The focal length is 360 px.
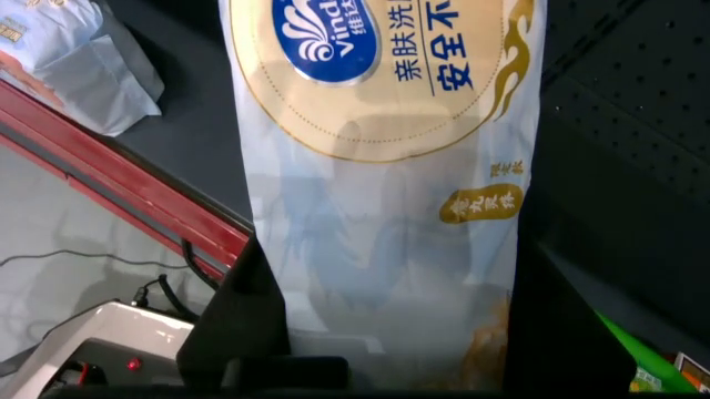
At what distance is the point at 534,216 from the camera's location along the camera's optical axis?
1.278 ft

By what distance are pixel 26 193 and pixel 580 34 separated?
144.0cm

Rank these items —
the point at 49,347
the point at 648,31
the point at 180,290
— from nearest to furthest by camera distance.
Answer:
the point at 648,31, the point at 49,347, the point at 180,290

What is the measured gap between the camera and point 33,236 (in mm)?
1099

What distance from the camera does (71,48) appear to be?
0.244 metres

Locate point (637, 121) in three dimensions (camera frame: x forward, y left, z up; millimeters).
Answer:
(377, -290, 78)

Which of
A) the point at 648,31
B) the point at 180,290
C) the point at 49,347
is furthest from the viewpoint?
the point at 180,290

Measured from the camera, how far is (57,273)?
1.085 meters

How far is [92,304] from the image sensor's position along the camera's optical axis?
107.5cm

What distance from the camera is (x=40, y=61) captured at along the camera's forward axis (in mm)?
238

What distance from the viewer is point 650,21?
306mm

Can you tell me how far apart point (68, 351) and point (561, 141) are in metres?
1.104

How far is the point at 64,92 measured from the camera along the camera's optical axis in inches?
10.40

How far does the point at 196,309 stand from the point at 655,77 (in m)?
1.151

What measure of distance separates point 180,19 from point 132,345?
83.0cm

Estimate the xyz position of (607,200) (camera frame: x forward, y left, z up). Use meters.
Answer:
(0.403, -0.278, -0.003)

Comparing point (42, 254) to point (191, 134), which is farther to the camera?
point (42, 254)

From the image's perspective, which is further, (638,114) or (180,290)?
(180,290)

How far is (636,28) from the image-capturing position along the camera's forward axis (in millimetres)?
315

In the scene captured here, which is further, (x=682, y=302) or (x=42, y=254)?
(x=42, y=254)

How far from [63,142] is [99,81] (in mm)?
115

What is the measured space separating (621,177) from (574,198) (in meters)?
0.064

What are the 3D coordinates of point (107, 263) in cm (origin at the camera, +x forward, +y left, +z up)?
(109.9, 73.7, -19.7)
